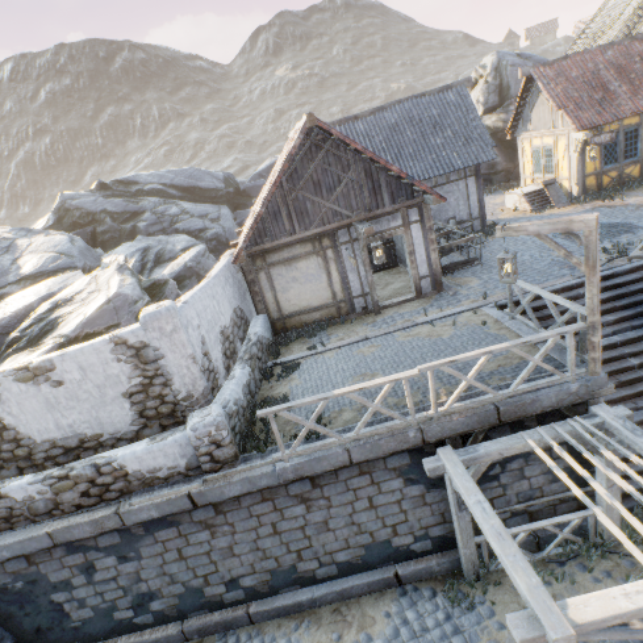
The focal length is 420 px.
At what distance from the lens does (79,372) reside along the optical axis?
319 inches

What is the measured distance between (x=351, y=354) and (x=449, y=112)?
481 inches

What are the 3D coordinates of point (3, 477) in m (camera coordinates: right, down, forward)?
(-6.96, 3.41, 8.67)

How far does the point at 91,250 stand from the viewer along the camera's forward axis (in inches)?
863

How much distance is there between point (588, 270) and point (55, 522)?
427 inches

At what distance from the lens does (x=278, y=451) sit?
827 cm

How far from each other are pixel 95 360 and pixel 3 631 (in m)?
6.11

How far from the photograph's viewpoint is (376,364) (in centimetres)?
1055

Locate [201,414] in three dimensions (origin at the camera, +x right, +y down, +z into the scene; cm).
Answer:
(-233, 180, 797)

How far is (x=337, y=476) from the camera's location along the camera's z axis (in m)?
8.32

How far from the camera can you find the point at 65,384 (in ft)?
26.7

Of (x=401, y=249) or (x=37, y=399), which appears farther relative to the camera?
(x=401, y=249)

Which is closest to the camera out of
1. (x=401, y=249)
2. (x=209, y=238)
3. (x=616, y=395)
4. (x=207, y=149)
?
(x=616, y=395)

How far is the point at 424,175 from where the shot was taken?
1692 cm

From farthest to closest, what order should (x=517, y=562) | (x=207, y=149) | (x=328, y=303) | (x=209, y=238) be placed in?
(x=207, y=149), (x=209, y=238), (x=328, y=303), (x=517, y=562)

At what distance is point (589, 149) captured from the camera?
1710cm

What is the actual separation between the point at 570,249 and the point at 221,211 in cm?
2076

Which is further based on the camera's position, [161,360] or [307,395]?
[307,395]

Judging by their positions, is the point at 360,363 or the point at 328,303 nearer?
the point at 360,363

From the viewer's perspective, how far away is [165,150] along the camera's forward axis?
76805 mm

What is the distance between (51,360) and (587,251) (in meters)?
9.92

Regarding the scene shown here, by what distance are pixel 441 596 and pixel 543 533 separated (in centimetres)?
240

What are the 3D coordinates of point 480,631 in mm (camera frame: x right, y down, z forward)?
(2788, 5505, 7700)
